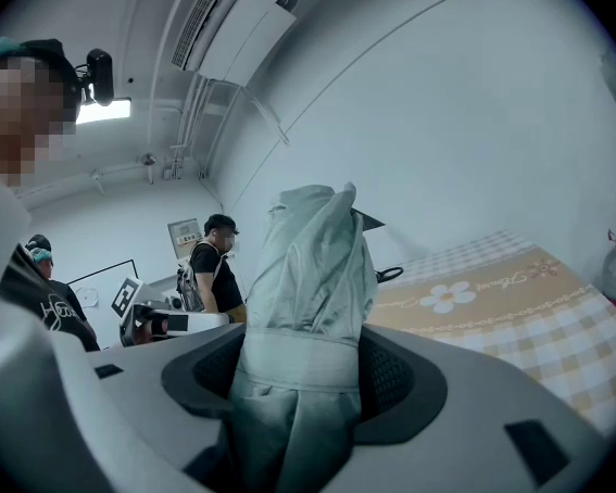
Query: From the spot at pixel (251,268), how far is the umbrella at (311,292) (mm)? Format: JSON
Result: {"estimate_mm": 2531}
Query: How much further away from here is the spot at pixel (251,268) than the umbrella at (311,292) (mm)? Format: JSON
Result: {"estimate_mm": 2352}
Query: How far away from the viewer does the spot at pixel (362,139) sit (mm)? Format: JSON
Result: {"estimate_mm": 922}
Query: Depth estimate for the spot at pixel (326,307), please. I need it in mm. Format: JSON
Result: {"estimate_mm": 85}
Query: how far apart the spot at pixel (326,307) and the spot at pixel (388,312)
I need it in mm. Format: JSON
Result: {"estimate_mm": 564}
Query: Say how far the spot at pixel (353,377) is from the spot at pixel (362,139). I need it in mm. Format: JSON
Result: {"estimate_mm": 1186}
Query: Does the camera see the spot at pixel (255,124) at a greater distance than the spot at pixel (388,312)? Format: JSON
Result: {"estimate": true}
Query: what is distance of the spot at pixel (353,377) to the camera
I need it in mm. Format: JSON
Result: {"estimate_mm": 77}
